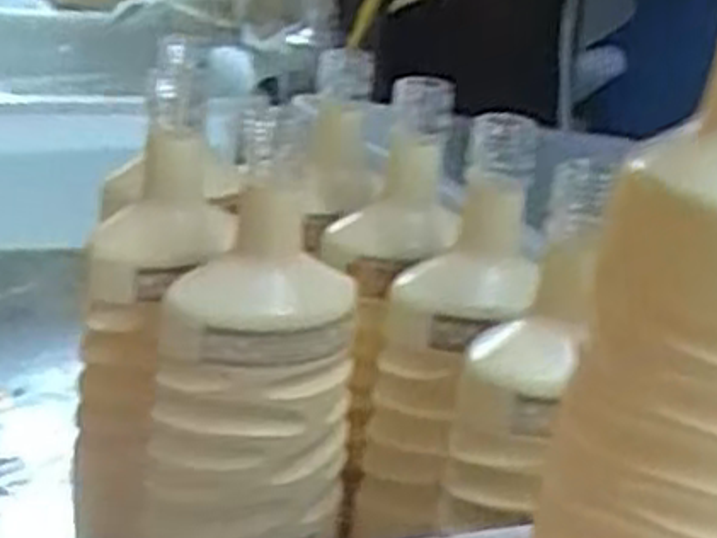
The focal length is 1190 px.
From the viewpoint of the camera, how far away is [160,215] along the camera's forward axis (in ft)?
2.084

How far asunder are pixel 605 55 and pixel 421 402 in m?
0.692

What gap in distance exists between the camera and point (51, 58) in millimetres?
1163

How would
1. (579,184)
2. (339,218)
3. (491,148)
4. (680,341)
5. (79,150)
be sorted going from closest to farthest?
(680,341) → (579,184) → (491,148) → (339,218) → (79,150)

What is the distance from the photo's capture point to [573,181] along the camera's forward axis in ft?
1.679

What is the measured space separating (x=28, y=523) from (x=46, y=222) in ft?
1.327

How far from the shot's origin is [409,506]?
0.605 m

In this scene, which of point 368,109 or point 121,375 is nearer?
point 121,375

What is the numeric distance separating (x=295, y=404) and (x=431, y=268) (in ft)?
0.330

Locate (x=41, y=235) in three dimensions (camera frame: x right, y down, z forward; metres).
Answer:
(-0.277, -0.029, 1.045)

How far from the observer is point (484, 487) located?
1.740 ft

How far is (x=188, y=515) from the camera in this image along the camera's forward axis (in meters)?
0.588

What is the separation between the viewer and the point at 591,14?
43.35 inches

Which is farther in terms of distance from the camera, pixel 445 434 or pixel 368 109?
pixel 368 109

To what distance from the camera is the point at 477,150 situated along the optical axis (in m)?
0.589

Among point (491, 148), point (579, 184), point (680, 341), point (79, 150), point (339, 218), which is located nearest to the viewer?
point (680, 341)

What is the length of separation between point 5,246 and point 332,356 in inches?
22.95

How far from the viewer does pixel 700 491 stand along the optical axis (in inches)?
13.65

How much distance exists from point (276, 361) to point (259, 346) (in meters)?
0.011

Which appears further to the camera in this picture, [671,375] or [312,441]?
[312,441]

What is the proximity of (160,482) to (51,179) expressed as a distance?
18.83 inches

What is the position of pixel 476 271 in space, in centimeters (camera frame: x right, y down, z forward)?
(5.8, 0.1, 59.3)

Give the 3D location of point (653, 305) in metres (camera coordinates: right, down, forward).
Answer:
(0.085, 0.011, 0.346)
